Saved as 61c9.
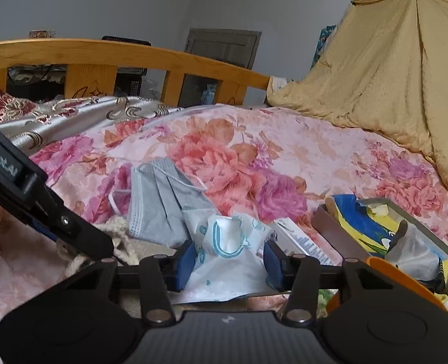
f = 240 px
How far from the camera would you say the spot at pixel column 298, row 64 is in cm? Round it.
133 centimeters
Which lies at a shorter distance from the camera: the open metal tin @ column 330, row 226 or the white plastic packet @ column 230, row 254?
the white plastic packet
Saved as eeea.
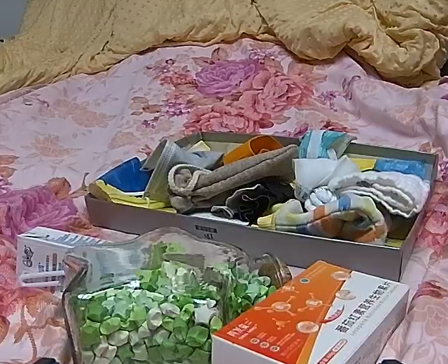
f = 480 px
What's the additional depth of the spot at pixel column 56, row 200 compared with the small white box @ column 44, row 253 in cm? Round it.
19 centimeters
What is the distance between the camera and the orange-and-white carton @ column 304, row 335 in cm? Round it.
26 centimeters
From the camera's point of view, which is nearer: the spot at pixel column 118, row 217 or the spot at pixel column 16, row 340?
the spot at pixel column 16, row 340
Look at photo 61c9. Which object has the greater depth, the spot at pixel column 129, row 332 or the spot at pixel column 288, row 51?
the spot at pixel column 288, row 51
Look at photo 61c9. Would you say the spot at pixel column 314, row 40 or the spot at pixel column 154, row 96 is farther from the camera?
the spot at pixel column 154, row 96
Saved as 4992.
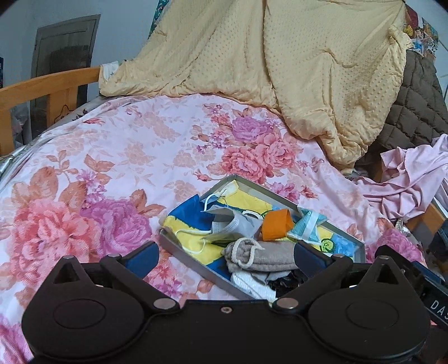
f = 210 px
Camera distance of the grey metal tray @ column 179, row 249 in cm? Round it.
29 centimeters
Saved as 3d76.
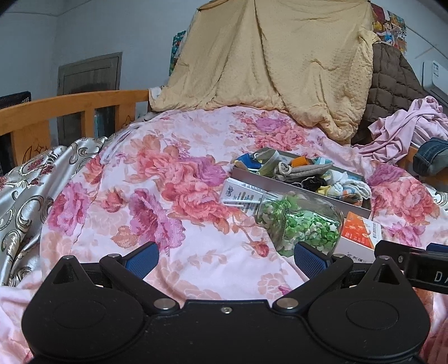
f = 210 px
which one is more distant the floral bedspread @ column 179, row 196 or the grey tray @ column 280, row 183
the grey tray
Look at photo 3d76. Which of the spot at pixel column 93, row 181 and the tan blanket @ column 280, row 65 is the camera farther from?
the tan blanket @ column 280, row 65
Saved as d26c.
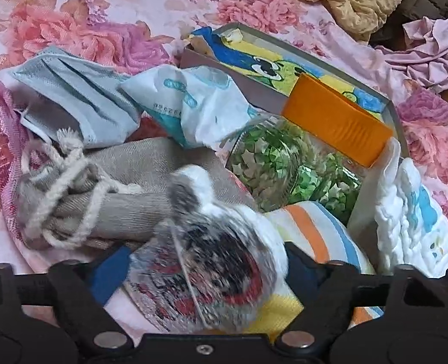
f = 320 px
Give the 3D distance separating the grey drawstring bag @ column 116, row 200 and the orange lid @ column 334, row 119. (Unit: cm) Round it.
19 centimeters
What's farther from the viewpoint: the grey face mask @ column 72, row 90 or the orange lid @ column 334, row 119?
the orange lid
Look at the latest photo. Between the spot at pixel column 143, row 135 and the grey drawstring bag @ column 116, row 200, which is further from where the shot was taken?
the spot at pixel column 143, row 135
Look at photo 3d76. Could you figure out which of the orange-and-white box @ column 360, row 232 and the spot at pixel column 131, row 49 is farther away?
the spot at pixel column 131, row 49
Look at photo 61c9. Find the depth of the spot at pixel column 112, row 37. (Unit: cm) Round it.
162 centimeters
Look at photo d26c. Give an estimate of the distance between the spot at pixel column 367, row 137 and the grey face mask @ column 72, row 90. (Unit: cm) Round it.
23 centimeters
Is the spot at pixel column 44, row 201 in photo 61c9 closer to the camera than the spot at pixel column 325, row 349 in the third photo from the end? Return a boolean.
false
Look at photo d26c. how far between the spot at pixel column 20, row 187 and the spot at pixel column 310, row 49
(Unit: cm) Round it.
66 centimeters
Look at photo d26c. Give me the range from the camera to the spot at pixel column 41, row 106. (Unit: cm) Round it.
17 centimeters
